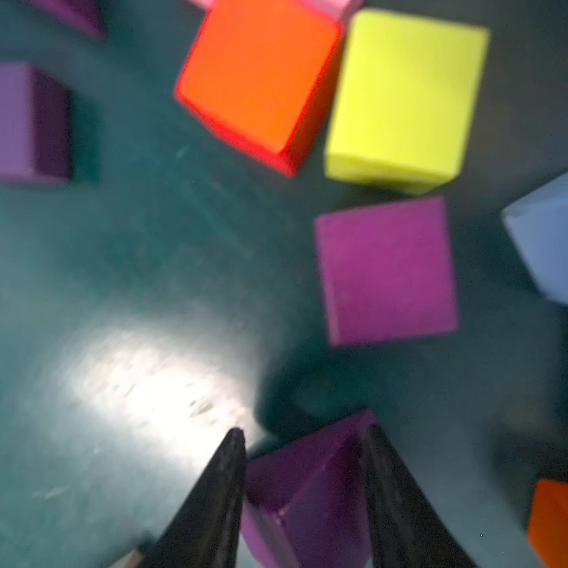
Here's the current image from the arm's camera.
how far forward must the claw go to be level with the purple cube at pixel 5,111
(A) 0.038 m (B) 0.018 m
(A)
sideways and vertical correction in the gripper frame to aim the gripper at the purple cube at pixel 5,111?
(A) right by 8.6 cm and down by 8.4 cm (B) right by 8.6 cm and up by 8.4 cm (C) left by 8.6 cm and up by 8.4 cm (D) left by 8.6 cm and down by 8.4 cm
(C)
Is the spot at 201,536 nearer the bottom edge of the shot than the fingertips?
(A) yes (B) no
(A)
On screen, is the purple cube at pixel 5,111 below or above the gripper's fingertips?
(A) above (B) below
(A)
